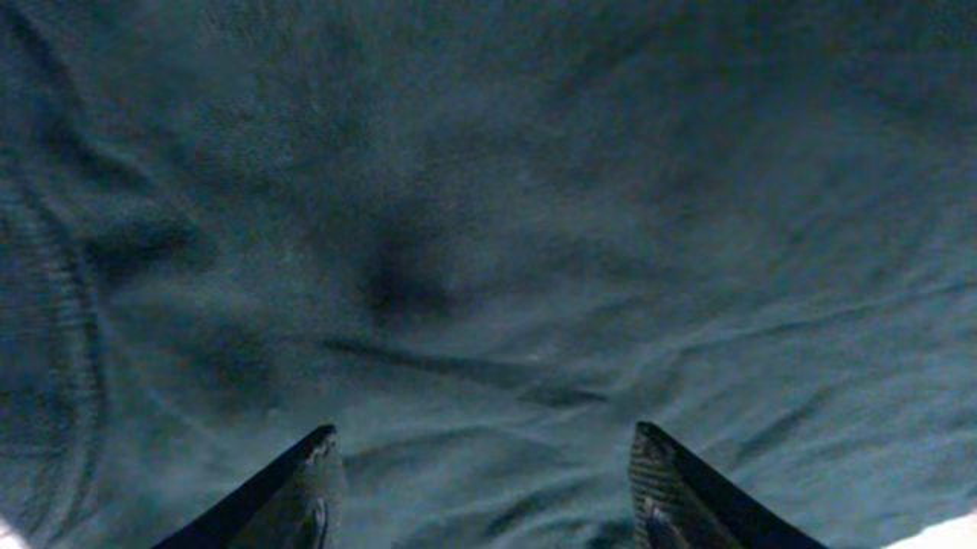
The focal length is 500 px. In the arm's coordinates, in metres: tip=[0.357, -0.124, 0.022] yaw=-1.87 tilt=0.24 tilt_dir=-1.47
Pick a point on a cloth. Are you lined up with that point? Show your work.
Cloth: pixel (477, 229)
Spot straight below the gripper: (459, 364)
Gap right in the picture ≈ 0.005 m
Gap up in the picture ≈ 0.035 m
Picture right, in the arm's axes = (cos(yaw), sin(yaw)) = (cos(-1.87), sin(-1.87)) = (-0.295, -0.956)
Picture up, in the arm's axes = (-sin(yaw), cos(yaw)) = (0.956, -0.295)
Move = gap right · picture right + gap up · picture up = 0.005 · (-0.295, -0.956) + 0.035 · (0.956, -0.295) = (0.032, -0.015) m
Target = tip + move = (0.357, -0.124) + (0.032, -0.015) = (0.389, -0.139) m
Distance to move = √(0.032² + (-0.015)²) = 0.035 m
Lined up (within 0.02 m)? 0.035 ≥ 0.02, so no
